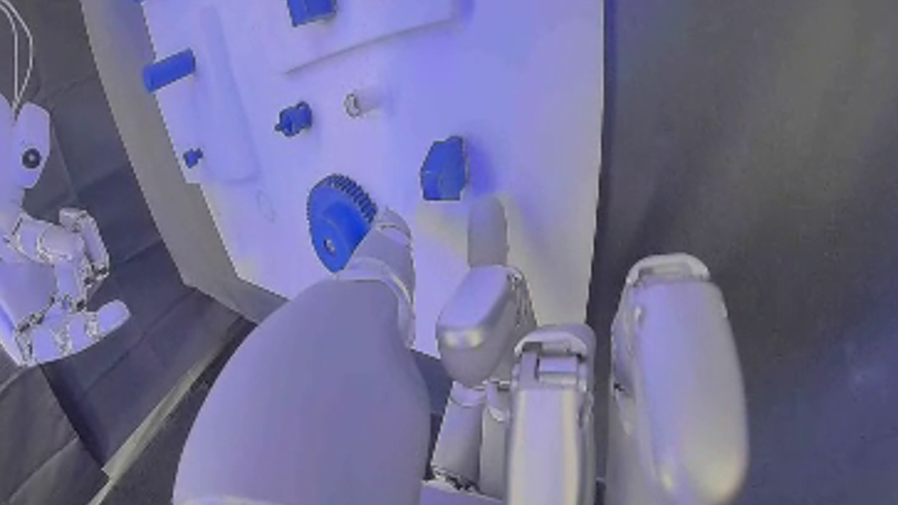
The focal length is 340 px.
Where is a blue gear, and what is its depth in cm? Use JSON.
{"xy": [337, 219], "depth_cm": 19.1}
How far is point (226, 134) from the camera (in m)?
0.220
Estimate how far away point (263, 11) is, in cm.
15.2
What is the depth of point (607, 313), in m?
0.143
